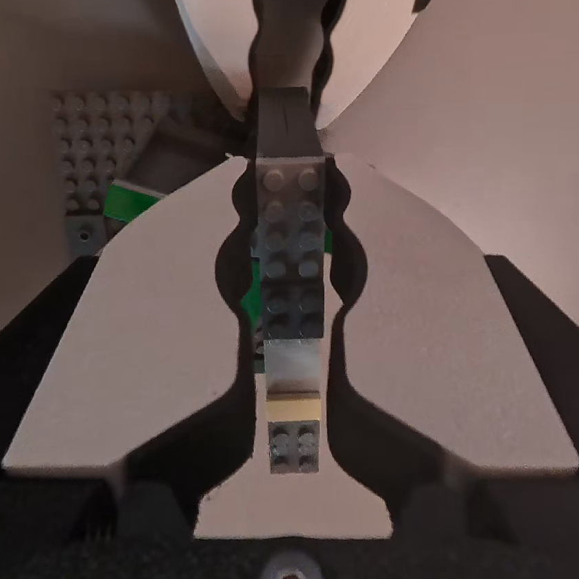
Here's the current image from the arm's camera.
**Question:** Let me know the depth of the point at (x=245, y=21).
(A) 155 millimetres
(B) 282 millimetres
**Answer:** A

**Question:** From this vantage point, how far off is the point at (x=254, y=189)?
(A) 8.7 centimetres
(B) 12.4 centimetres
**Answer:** B

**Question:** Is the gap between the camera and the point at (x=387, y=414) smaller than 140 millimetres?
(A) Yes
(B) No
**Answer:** A

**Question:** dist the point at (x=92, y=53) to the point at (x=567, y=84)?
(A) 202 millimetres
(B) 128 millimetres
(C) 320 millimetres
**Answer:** A

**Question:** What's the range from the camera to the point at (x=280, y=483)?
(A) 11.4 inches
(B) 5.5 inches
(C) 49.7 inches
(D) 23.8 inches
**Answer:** A

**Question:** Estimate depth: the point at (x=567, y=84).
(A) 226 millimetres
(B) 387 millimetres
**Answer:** A

